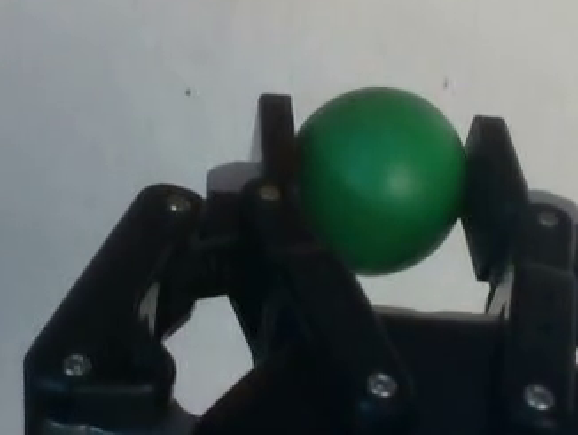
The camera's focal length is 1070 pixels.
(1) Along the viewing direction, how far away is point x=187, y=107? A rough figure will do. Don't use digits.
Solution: Forty-nine centimetres.
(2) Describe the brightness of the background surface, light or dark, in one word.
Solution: Light
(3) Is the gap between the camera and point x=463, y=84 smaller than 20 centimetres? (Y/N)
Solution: N.
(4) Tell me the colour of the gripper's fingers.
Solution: The gripper's fingers are black.
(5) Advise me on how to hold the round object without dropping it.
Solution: Grip it evenly on opposite sides, level with its middle, so that it doesn't roll or slip out.
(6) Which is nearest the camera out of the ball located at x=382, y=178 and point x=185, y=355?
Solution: The ball located at x=382, y=178.
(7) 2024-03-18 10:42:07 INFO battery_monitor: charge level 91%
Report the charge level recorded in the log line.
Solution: The recorded charge level is 91%.
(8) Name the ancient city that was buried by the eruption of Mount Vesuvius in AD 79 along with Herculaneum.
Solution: Pompeii was buried along with Herculaneum in AD 79.
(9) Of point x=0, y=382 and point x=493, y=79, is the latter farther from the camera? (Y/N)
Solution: N.
